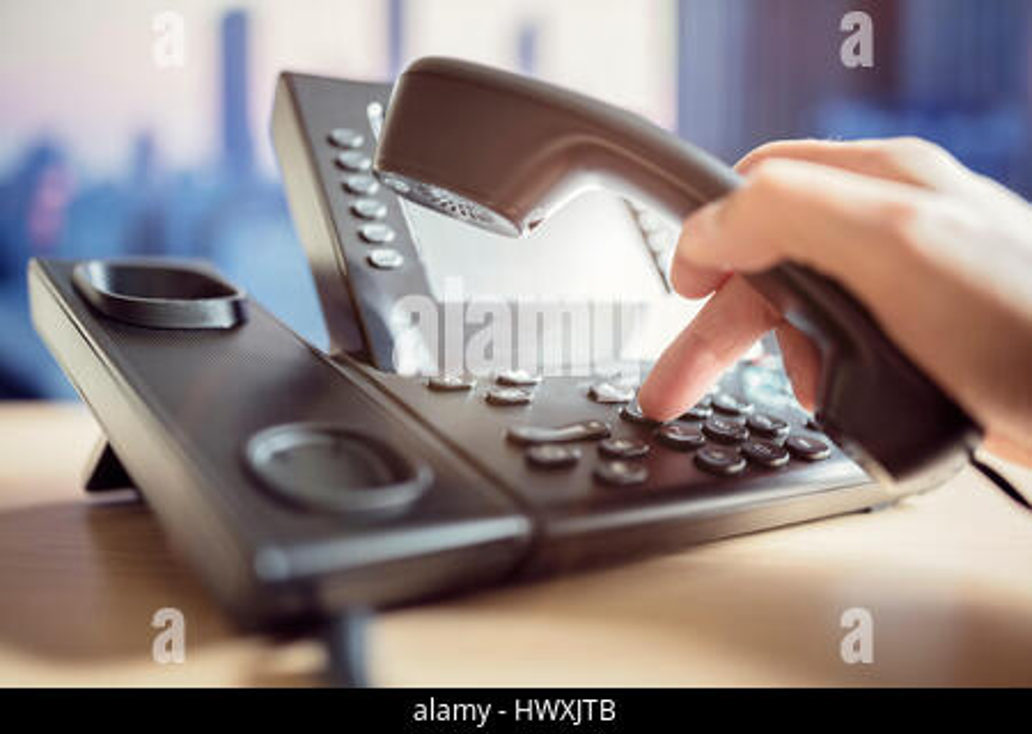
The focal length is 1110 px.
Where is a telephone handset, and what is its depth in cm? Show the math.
Pixel: (618, 150)
Edge pixels: (402, 76), (975, 443)
Apparent size = sqrt((975 - 402)^2 + (443 - 76)^2) = 680 px
True size: about 17.6 cm
Depth = focal length * true size / apparent size = 1110 * 17.6 / 680 = 28.7 cm
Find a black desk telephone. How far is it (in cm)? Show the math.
Pixel: (491, 439)
Edge pixels: (51, 349), (973, 425)
Apparent size = sqrt((973 - 51)^2 + (425 - 349)^2) = 925 px
True size: about 22.9 cm
Depth = focal length * true size / apparent size = 1110 * 22.9 / 925 = 27.5 cm
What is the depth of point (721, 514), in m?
0.259
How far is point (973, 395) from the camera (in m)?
0.240
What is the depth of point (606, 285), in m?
0.368
